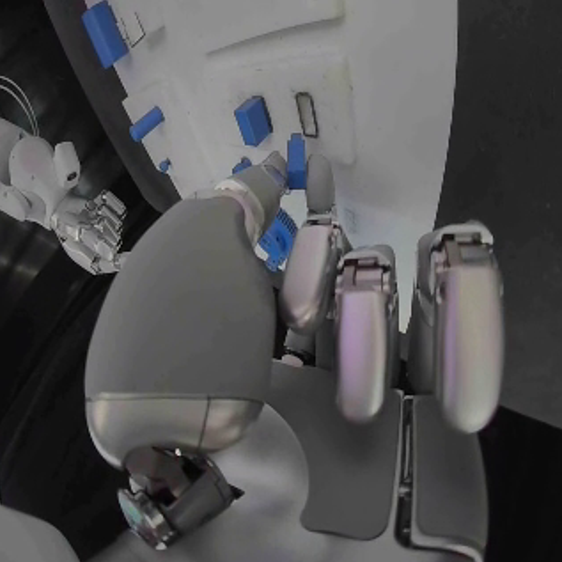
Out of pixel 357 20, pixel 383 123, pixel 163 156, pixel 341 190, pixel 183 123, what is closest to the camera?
pixel 357 20

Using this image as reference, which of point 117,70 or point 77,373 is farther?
point 77,373

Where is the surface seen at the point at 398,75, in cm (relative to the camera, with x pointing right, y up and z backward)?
(5.5, 7.3, -8.7)

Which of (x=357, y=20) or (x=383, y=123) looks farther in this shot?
(x=383, y=123)

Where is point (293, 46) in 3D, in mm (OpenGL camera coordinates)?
(8, 101, -106)

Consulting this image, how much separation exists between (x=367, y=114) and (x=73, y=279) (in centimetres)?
116.7

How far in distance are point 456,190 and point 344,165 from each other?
0.233 feet

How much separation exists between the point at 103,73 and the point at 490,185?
0.468 meters

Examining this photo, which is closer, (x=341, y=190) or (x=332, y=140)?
(x=332, y=140)

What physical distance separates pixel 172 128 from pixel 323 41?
0.645 feet

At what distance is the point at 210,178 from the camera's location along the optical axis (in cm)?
25.9

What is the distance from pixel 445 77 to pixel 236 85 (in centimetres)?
12.7

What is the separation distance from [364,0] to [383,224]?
11.6 centimetres

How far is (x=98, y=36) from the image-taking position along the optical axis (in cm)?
14.7

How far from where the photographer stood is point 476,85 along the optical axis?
2.82 inches

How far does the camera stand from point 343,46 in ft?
0.303

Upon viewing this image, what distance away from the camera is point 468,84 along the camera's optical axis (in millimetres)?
73

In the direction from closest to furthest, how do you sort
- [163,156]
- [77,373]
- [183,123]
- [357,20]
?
[357,20] < [183,123] < [163,156] < [77,373]

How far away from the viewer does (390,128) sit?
4.29 inches

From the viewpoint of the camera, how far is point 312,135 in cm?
13.5

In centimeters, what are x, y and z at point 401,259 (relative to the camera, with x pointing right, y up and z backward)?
(9.3, 1.1, -17.6)

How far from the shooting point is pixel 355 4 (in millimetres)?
74

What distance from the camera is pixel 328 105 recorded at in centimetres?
11.4
